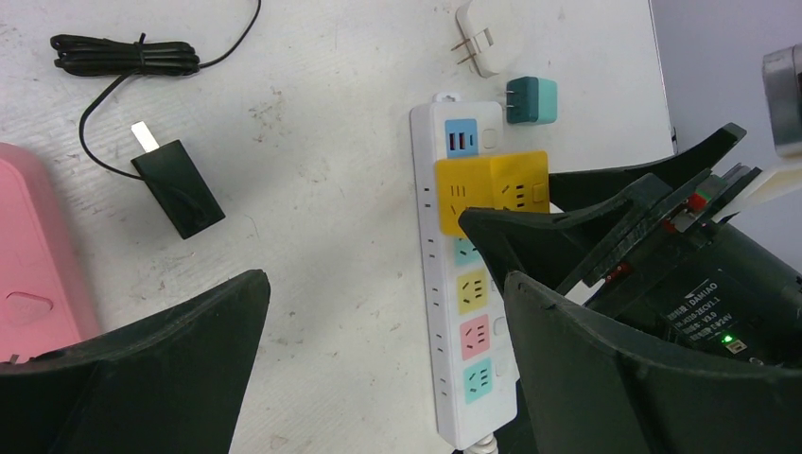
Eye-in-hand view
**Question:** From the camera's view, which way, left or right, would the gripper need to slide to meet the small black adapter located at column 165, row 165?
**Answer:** left

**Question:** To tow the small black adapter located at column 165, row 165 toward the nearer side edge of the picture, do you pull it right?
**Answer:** no

